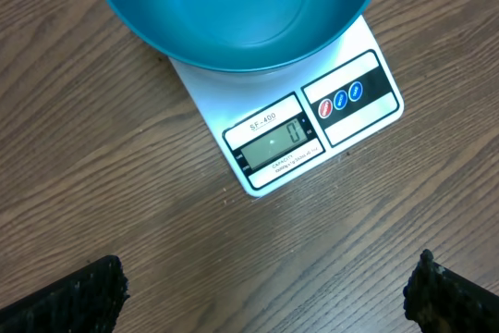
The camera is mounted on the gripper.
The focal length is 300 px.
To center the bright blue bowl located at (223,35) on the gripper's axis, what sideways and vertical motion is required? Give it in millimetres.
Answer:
left by 36, then up by 62
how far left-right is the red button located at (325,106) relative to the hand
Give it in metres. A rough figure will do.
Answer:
right by 0.04
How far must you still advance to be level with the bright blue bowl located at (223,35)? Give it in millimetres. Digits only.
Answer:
171
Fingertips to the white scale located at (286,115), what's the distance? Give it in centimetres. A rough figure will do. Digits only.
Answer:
16
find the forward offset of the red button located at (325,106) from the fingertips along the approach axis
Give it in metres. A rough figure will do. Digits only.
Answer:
0.17
